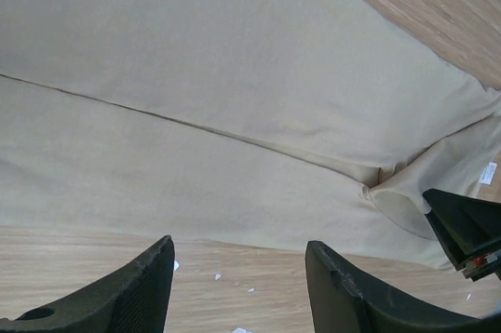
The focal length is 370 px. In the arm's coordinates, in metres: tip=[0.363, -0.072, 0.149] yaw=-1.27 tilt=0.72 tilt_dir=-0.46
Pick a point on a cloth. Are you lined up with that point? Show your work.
Cloth: pixel (312, 126)
Spot straight below the gripper: (144, 163)
Gap right in the picture ≈ 0.147 m
Gap up in the picture ≈ 0.013 m
Picture right, in the arm's axes = (cos(yaw), sin(yaw)) = (cos(-1.27), sin(-1.27)) = (0.296, -0.955)
Picture up, in the arm's axes = (-sin(yaw), cos(yaw)) = (0.955, 0.296)
Move = gap right * picture right + gap up * picture up = 0.147 * (0.296, -0.955) + 0.013 * (0.955, 0.296) = (0.056, -0.137) m
New position = tip + move = (0.363, -0.072) + (0.056, -0.137) = (0.419, -0.209) m
Distance to move = sqrt(0.056^2 + (-0.137)^2) = 0.148 m
Lined up (within 0.02 m)? 0.148 >= 0.02, so no
